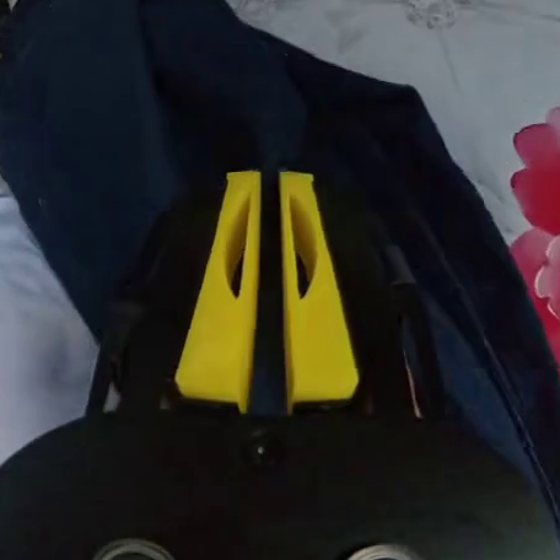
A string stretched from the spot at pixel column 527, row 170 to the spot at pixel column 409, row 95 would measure 7.6 centimetres.
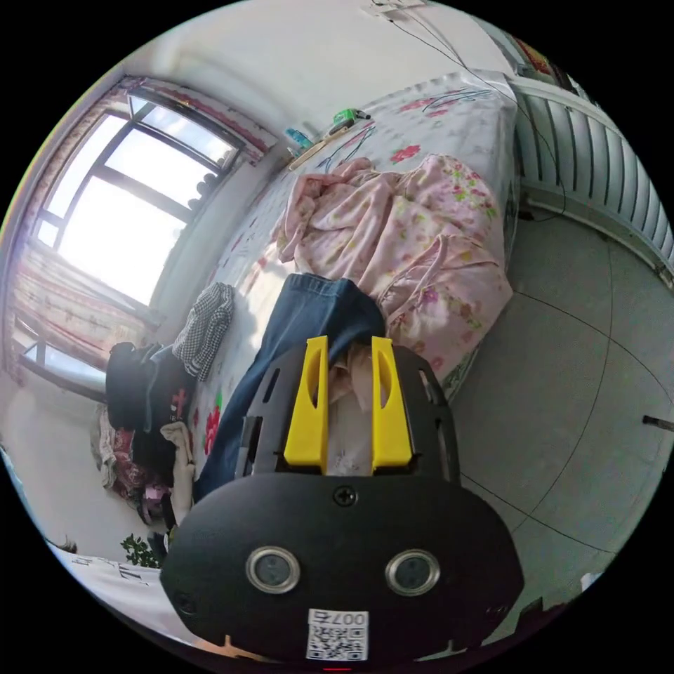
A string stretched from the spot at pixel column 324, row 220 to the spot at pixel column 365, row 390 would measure 35.3 centimetres.
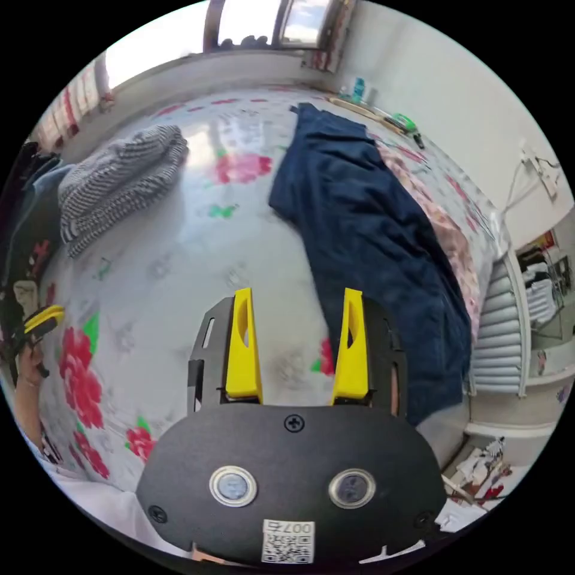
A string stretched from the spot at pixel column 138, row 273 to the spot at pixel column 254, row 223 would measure 21.0 centimetres.
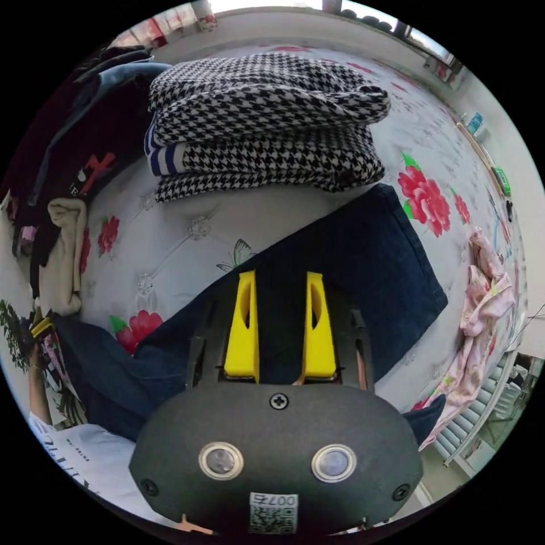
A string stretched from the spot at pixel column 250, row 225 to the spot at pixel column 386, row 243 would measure 17.2 centimetres.
